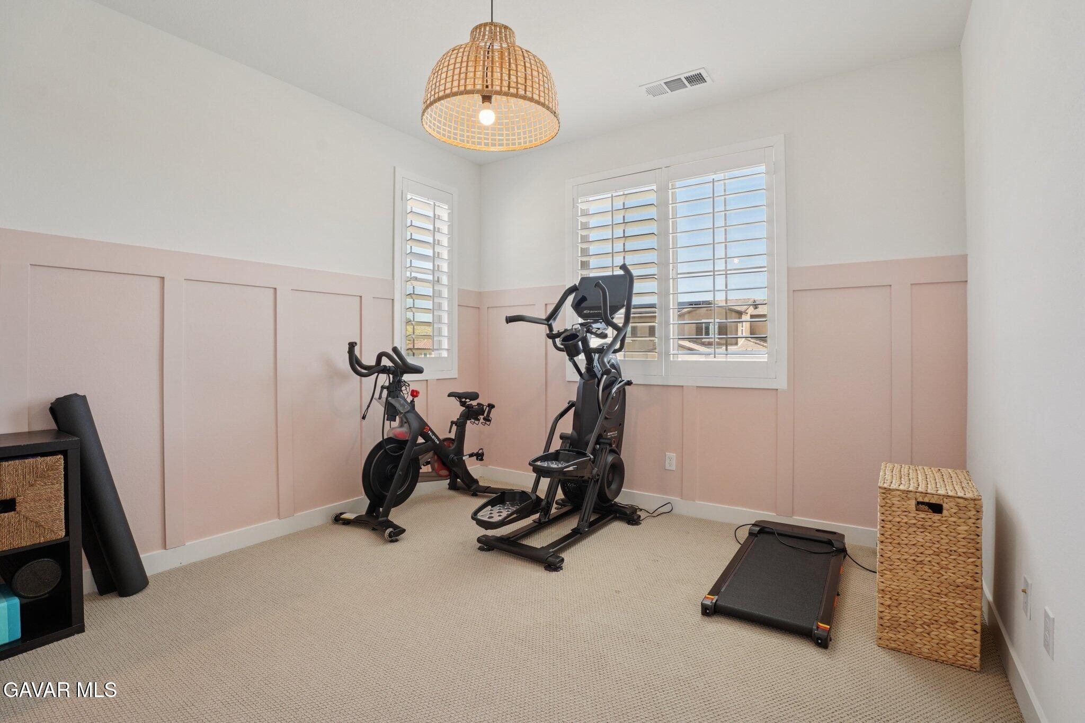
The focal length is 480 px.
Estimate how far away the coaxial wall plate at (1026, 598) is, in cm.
152.3
